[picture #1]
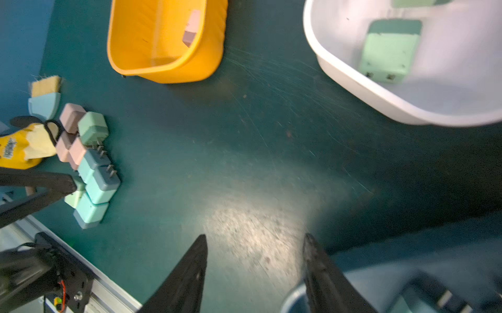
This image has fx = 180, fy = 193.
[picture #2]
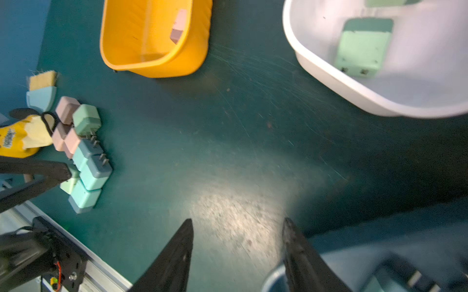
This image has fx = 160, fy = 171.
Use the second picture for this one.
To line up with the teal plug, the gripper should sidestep left.
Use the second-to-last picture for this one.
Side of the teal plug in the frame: left.
